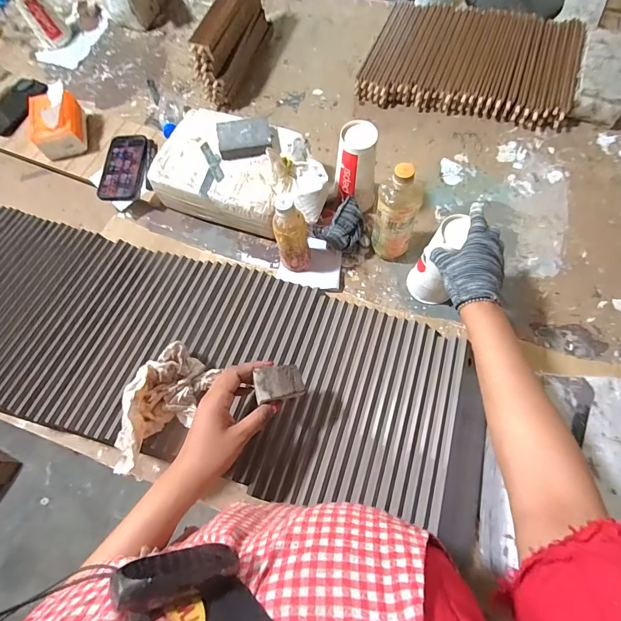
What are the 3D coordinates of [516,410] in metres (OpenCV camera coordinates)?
(0.212, 0.103, 0.378)

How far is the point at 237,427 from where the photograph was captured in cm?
40.4

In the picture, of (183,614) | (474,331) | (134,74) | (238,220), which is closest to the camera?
(183,614)

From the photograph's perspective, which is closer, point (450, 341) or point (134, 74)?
point (450, 341)

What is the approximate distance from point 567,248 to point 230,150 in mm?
671

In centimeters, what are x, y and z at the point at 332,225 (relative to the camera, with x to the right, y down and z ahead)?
(4.0, -15.7, 67.4)

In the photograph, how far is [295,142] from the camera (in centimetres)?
70.8

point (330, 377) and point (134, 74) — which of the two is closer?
point (330, 377)

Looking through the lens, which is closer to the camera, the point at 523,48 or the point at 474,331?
the point at 474,331

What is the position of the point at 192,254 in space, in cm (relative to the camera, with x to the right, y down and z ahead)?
(-23.4, -11.2, 72.6)

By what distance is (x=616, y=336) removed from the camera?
2.113ft

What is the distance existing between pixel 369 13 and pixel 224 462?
1100 millimetres

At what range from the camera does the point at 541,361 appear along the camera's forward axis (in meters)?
0.640

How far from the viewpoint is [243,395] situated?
20.50 inches

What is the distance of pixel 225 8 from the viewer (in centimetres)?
78.5

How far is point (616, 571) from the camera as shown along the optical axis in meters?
0.233

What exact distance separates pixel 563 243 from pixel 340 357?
1.716ft

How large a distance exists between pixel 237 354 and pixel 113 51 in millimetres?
968

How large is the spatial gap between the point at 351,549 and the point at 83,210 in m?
0.857

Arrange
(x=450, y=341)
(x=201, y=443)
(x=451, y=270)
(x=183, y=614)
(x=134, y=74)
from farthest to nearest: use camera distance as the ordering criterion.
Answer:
(x=134, y=74)
(x=450, y=341)
(x=451, y=270)
(x=201, y=443)
(x=183, y=614)

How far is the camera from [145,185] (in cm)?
76.3

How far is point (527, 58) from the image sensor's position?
0.812m

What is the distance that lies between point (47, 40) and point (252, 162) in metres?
0.781
